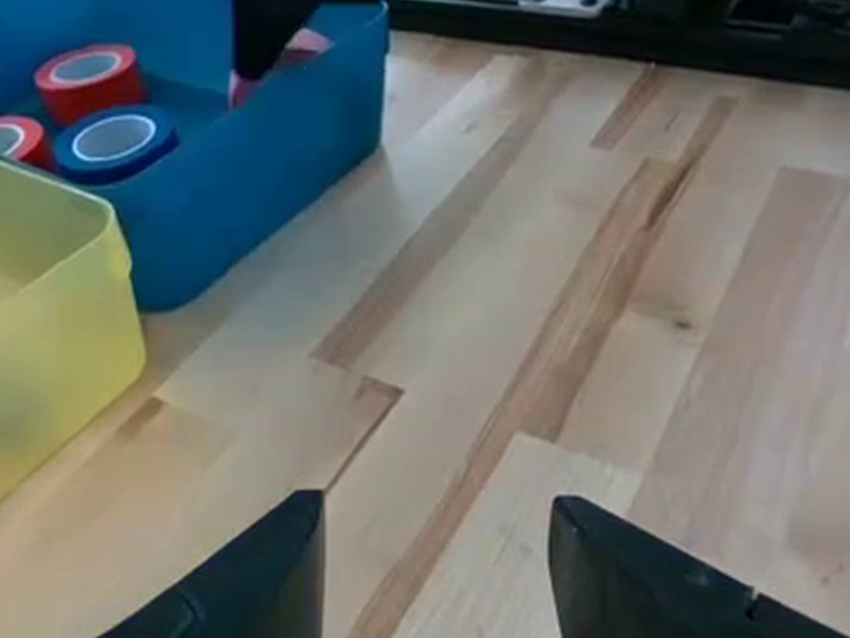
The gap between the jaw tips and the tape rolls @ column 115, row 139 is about 349 millimetres.
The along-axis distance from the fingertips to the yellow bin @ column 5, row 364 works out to 138 millimetres.
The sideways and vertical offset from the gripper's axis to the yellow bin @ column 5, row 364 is 126 millimetres to the left and 21 millimetres down.
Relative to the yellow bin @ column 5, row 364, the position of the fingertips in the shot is lower.
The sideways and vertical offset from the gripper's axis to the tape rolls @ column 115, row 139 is 140 millimetres to the left and 42 millimetres up.
